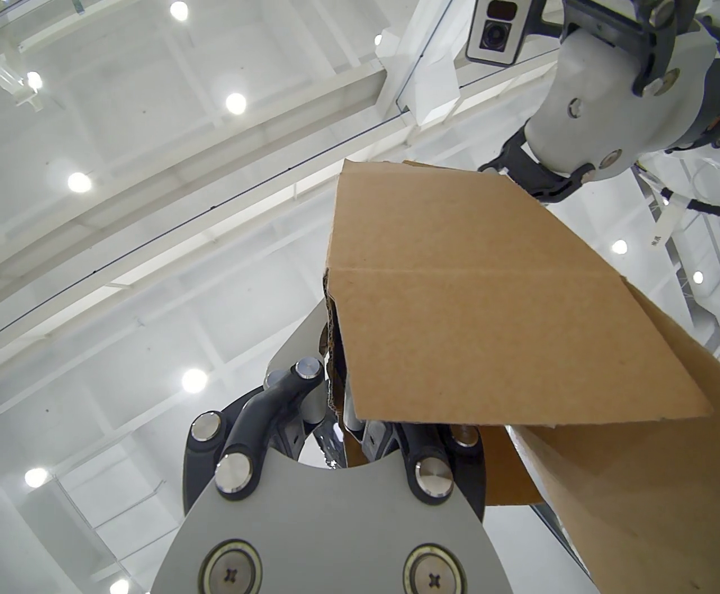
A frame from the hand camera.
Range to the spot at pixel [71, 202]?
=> 116.9in.
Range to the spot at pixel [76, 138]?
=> 118.0in.
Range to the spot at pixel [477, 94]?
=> 129.8in.
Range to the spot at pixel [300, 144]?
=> 140.3in.
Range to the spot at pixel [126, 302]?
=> 136.7in.
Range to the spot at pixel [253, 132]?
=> 122.2in.
